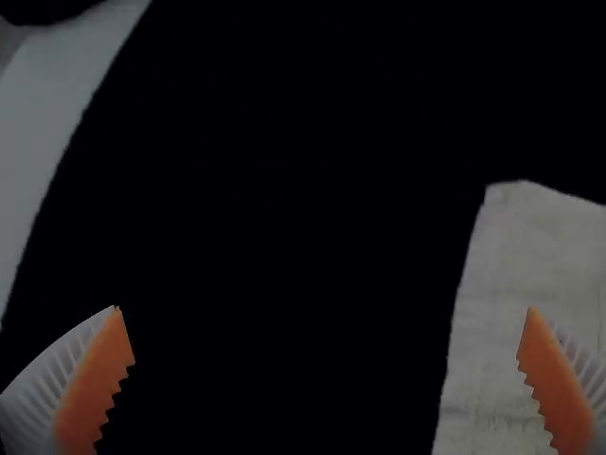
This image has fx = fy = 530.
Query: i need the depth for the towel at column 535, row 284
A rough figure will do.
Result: 0.27m from the camera.
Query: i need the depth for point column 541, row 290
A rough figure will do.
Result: 0.26m from the camera.
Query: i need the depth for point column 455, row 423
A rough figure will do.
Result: 0.23m from the camera.
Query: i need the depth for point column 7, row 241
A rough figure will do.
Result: 0.33m from the camera.
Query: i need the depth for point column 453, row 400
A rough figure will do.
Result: 0.24m from the camera.
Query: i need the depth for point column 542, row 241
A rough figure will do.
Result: 0.28m from the camera.
